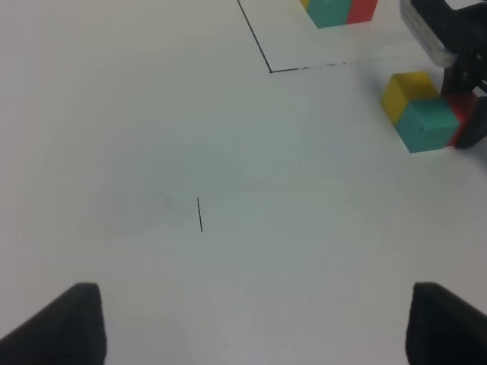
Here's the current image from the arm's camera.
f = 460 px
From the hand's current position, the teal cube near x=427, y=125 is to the right.
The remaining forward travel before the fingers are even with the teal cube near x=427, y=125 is 34.2 centimeters.
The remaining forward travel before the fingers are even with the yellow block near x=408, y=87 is 38.1 centimeters.
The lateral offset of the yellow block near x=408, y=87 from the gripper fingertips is 16.6 centimeters to the right.
